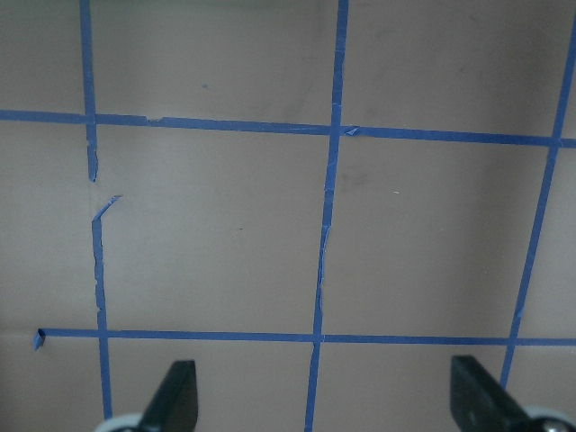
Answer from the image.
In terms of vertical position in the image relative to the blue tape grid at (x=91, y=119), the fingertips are further down.
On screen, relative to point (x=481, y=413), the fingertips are higher.
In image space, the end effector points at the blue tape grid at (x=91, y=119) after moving up.
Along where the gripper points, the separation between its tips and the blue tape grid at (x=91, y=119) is 10.3 in.
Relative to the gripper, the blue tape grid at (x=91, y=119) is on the left.
